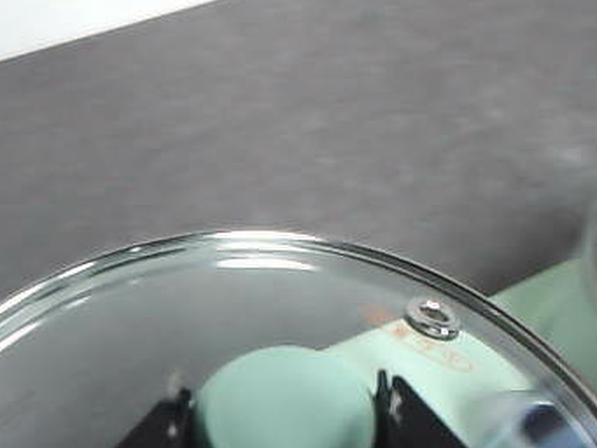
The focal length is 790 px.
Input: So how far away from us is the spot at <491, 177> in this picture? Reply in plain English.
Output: Maybe 0.527 meters.
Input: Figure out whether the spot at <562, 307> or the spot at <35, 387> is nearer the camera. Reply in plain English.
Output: The spot at <35, 387>, it seems.
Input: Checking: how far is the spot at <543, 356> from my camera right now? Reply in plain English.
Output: Estimated at 0.178 meters.
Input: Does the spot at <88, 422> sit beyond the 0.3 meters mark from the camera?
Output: no
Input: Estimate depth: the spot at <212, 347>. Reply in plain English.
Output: Depth: 0.179 meters.
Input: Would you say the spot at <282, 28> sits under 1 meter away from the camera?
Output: yes
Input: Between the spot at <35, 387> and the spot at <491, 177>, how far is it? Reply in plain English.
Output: Estimated: 0.408 meters.
